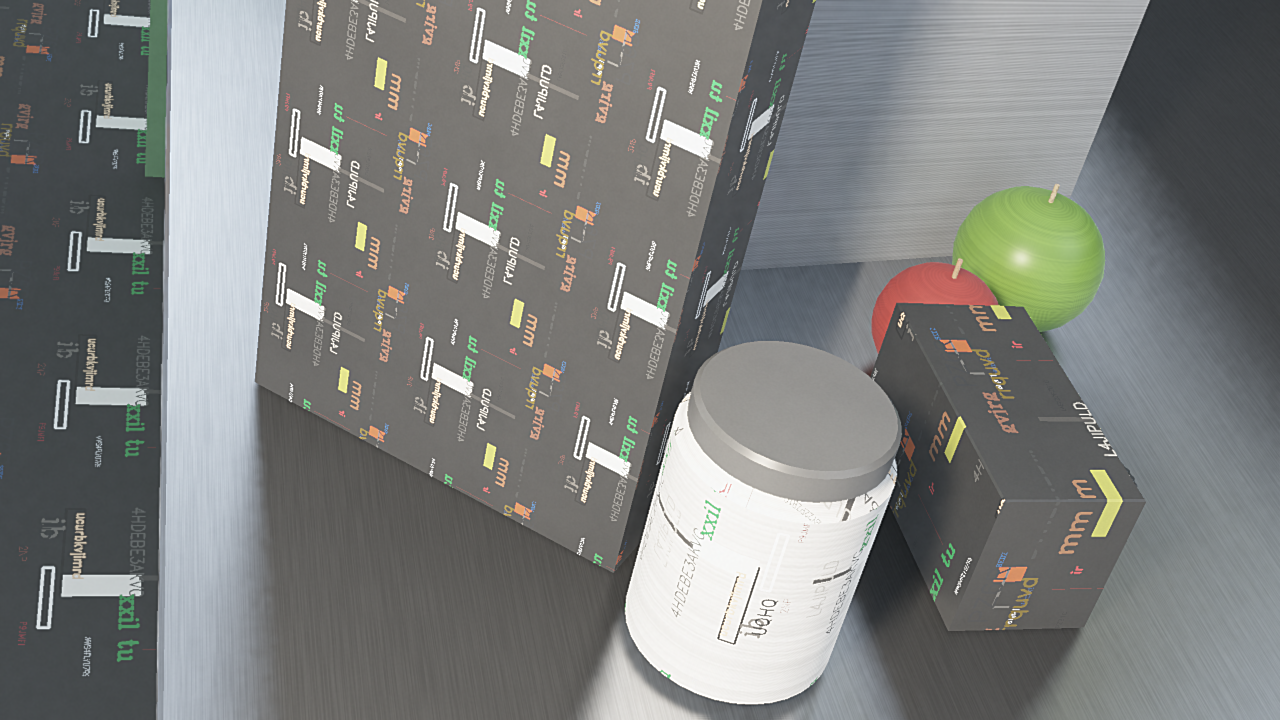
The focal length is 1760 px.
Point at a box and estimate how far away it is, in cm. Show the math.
Location: (1000, 470)
Endpoints: (924, 303), (1075, 627)
Size in the image = √((1075 − 924)² + (627 − 303)²) = 357 px
Real size ≈ 15.6 cm
Depth = focal length × real size / size in the image = 1760 × 15.6 / 357 = 76.9 cm
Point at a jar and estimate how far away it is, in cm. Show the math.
Location: (762, 520)
Endpoints: (703, 695), (818, 349)
Size in the image = √((818 − 703)² + (695 − 349)²) = 365 px
Real size ≈ 13.9 cm
Depth = focal length × real size / size in the image = 1760 × 13.9 / 365 = 67.0 cm
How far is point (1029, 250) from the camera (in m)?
0.88
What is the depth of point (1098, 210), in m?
1.05
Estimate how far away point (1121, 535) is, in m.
0.72
